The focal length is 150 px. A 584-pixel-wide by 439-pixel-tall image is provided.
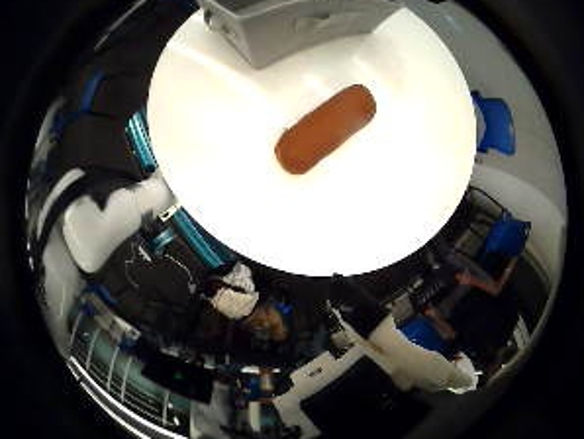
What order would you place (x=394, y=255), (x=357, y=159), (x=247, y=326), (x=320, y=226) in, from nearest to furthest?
1. (x=357, y=159)
2. (x=320, y=226)
3. (x=394, y=255)
4. (x=247, y=326)

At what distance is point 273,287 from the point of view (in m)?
1.40

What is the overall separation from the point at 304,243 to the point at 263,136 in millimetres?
276

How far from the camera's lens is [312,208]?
0.34 meters

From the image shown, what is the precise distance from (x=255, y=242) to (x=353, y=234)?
0.26 meters

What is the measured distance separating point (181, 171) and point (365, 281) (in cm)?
191.2

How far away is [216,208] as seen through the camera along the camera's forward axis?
1.091 feet

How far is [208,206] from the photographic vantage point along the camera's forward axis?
32.9 centimetres

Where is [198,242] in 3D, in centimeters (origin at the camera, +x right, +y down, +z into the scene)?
(-31.1, 7.5, 44.1)

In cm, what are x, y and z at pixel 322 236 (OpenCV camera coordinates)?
(7.9, 4.3, 37.6)

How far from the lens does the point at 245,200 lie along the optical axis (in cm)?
32.9

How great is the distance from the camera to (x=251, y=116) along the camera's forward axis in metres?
0.26

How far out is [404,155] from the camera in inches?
11.70

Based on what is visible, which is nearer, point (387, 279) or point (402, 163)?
point (402, 163)

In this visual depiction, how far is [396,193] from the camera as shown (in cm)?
33.7

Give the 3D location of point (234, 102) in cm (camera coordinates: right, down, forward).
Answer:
(-12.1, -24.0, 24.1)

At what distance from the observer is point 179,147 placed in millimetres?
266

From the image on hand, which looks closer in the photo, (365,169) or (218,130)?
(218,130)

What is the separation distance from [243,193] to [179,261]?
156.6 centimetres

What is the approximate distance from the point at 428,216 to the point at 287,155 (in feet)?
1.59

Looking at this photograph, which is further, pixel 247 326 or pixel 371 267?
pixel 247 326

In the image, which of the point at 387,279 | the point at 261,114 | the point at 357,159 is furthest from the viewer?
the point at 387,279

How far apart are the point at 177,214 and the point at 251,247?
272mm
